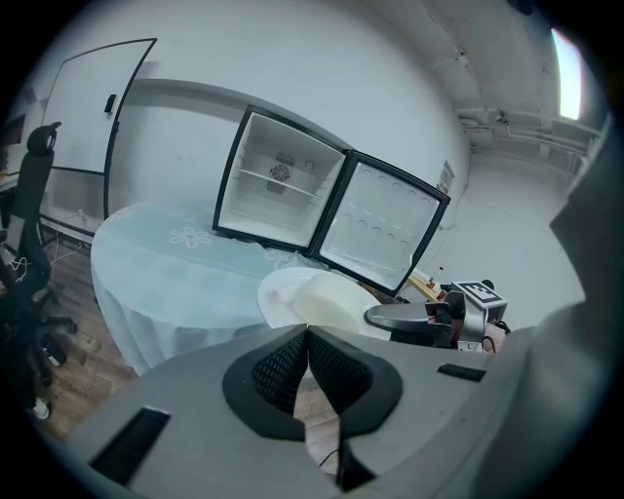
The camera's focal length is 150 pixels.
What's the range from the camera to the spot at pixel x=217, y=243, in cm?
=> 46.9 centimeters
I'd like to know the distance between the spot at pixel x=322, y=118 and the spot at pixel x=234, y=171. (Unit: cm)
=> 82.4 centimeters
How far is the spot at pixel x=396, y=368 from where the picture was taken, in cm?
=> 4.6 centimeters
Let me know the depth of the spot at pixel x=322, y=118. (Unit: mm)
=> 822 millimeters
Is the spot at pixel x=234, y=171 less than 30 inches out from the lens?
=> Yes
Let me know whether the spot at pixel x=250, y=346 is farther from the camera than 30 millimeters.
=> Yes
